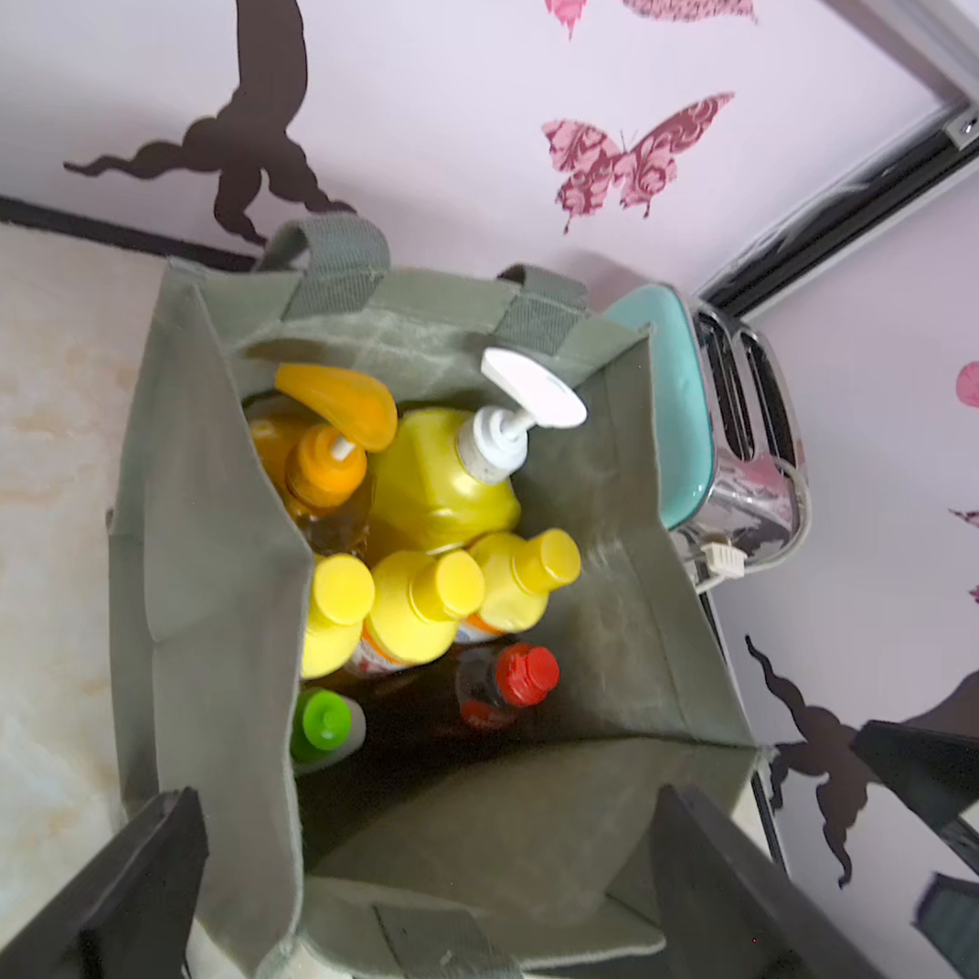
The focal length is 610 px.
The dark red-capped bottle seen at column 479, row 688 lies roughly 26.4 cm from the fingertips.
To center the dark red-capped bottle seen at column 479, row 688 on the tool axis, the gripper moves 3.3 cm to the right and 16.9 cm down.
